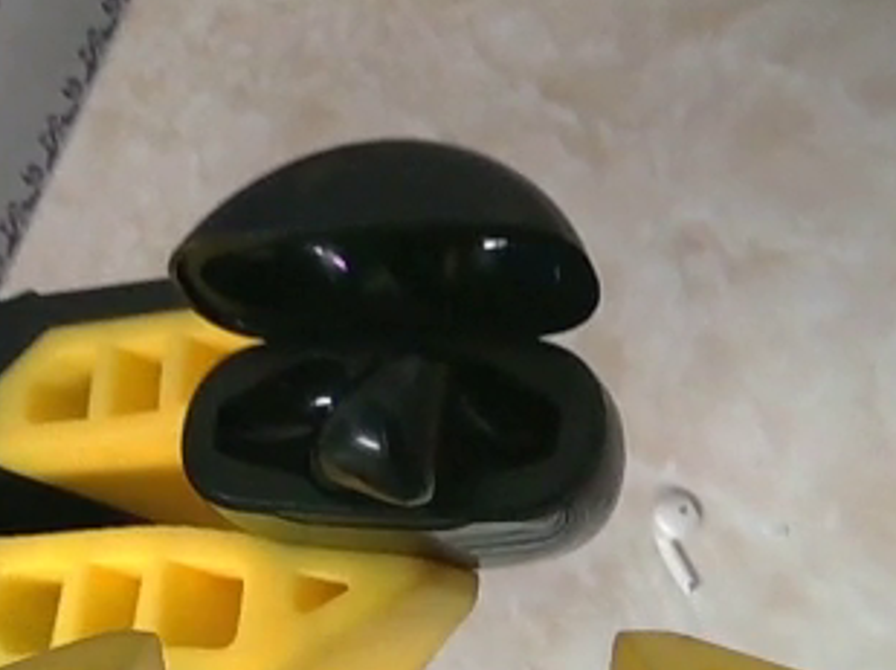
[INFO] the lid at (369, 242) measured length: 4.2 cm
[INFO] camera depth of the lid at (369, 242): 11.8 cm
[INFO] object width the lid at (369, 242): 2.2 cm
